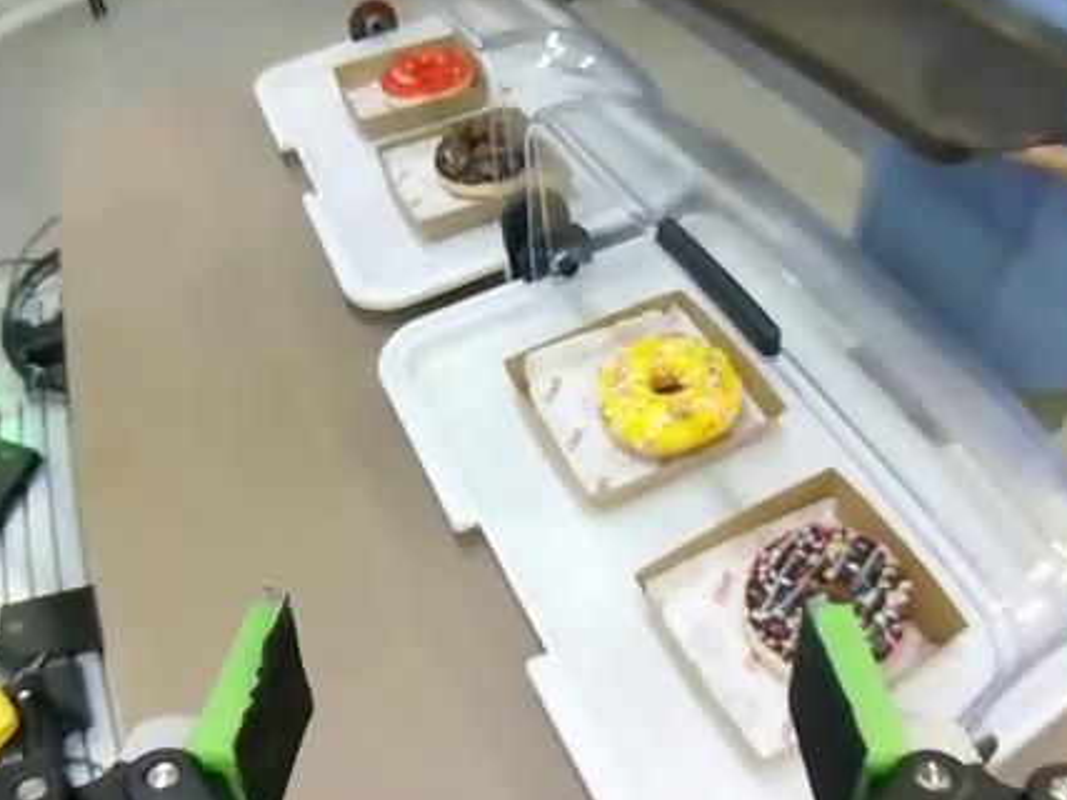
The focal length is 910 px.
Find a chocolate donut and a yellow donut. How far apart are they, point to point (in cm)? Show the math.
Chocolate donut: at (833, 561), depth: about 47.0 cm
Yellow donut: at (670, 391), depth: about 59.7 cm
Offset in the image plane: about 11.5 cm
Depth offset = 59.7 - 47.0 = 12.7 cm
Total distance = sqrt(offset in the image plane^2 + depth offset^2) = sqrt(11.5^2 + 12.7^2) = 17.1 cm
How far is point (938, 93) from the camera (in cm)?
54.0
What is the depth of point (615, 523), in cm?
54.7
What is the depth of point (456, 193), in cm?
78.4
